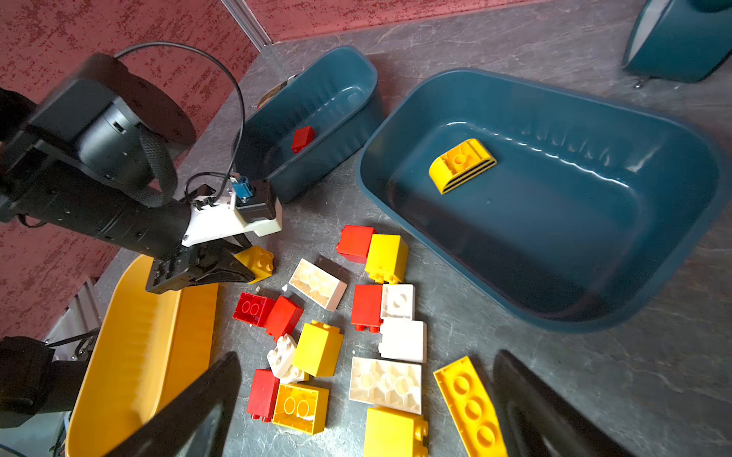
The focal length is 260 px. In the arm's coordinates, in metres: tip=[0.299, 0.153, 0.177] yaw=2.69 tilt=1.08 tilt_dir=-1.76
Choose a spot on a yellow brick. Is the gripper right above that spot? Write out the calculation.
Yellow brick: at (390, 250)
Spot straight below the gripper: (438, 378)
Gap right in the picture: about -0.026 m
Gap up in the picture: about 0.105 m
Picture right, in the arm's axes = (cos(yaw), sin(yaw)) = (cos(2.69), sin(2.69)) = (-0.900, 0.436)
Picture up, in the arm's axes = (-sin(yaw), cos(yaw)) = (-0.436, -0.900)
Move = gap right * picture right + gap up * picture up = -0.026 * (-0.900, 0.436) + 0.105 * (-0.436, -0.900) = (-0.022, -0.106) m
Target = tip + move = (0.299, 0.153) + (-0.022, -0.106) = (0.277, 0.047) m
Distance to move = sqrt((-0.022)^2 + (-0.106)^2) = 0.108 m
Lined up (within 0.02 m)? 0.108 >= 0.02, so no
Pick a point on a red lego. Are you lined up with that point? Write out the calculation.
Red lego: at (265, 384)
Spot straight below the gripper: (438, 378)
Gap right in the picture: about -0.184 m
Gap up in the picture: about -0.001 m
Picture right, in the arm's axes = (cos(yaw), sin(yaw)) = (cos(2.69), sin(2.69)) = (-0.900, 0.436)
Picture up, in the arm's axes = (-sin(yaw), cos(yaw)) = (-0.436, -0.900)
Move = gap right * picture right + gap up * picture up = -0.184 * (-0.900, 0.436) + (-0.001) * (-0.436, -0.900) = (0.166, -0.079) m
Target = tip + move = (0.299, 0.153) + (0.166, -0.079) = (0.465, 0.074) m
Distance to move = sqrt(0.166^2 + (-0.079)^2) = 0.184 m
Lined up (within 0.02 m)? 0.184 >= 0.02, so no
